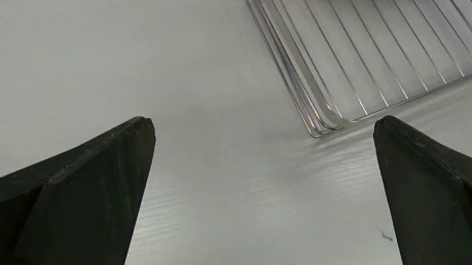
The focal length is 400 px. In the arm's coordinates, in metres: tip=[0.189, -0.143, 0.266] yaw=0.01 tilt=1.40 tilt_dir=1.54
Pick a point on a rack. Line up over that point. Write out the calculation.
Rack: pixel (365, 43)
Spot straight below the gripper: (215, 229)
Gap right in the picture ≈ 0.171 m
Gap up in the picture ≈ 0.225 m
Picture right, in the arm's axes = (cos(yaw), sin(yaw)) = (cos(0.01), sin(0.01)) = (1.000, 0.010)
Picture up, in the arm's axes = (-sin(yaw), cos(yaw)) = (-0.010, 1.000)
Move = gap right × picture right + gap up × picture up = 0.171 × (1.000, 0.010) + 0.225 × (-0.010, 1.000) = (0.169, 0.227) m
New position = tip + move = (0.189, -0.143) + (0.169, 0.227) = (0.358, 0.084) m
Distance to move = √(0.169² + 0.227²) = 0.283 m
Lined up before the move (within 0.02 m)? 0.283 ≥ 0.02, so no
